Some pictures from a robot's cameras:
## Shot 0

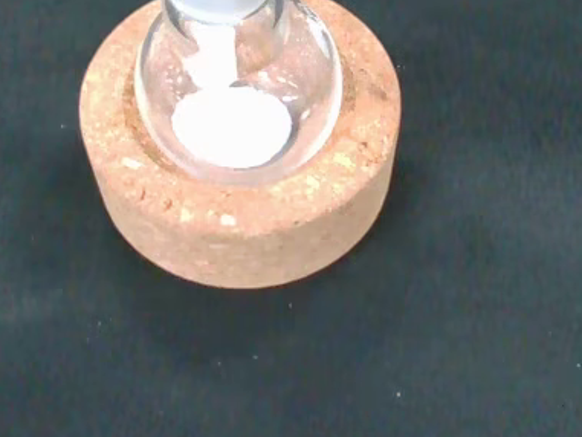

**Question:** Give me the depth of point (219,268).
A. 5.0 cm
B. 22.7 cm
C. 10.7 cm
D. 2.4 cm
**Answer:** B

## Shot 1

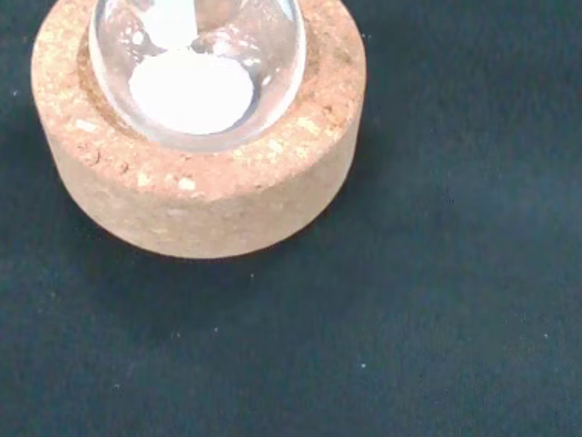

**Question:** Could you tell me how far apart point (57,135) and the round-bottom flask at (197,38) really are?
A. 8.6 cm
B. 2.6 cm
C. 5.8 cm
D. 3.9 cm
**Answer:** D

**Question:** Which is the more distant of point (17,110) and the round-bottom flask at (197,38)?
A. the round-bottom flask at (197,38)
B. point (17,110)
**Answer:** B

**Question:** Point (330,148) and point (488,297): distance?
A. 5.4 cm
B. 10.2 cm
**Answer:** A

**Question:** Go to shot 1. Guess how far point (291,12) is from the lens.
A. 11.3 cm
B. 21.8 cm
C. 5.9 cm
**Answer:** B

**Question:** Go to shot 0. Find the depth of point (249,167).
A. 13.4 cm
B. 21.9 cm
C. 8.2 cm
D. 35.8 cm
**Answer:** B

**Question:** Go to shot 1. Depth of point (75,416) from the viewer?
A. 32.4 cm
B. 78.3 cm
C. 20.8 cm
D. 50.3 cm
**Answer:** C

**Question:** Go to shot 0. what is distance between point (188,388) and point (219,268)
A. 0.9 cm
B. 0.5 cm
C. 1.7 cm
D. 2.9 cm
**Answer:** D

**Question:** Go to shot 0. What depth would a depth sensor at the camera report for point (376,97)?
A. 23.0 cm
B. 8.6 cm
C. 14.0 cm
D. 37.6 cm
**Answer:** A

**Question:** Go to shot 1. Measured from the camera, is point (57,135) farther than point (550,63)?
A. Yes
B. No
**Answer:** B

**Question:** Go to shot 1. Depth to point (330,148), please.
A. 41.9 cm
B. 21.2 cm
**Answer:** B

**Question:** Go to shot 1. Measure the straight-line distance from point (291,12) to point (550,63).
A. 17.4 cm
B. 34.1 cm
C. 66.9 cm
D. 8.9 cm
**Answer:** D

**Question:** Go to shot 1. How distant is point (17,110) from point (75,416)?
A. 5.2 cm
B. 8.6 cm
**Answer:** B

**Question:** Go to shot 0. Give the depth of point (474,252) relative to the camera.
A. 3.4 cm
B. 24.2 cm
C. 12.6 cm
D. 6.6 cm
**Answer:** B

